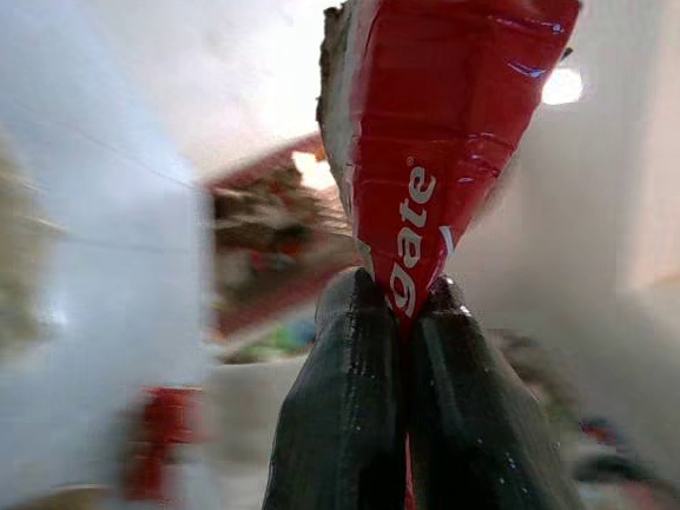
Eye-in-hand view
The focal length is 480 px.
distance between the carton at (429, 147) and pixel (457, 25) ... 2.0 cm.
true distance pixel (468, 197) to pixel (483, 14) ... 2.9 cm.
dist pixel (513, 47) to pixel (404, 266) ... 3.9 cm.
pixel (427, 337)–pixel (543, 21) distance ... 5.3 cm.
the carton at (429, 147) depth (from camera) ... 7.7 cm.
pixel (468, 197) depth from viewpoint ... 7.7 cm.
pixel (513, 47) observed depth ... 7.5 cm.
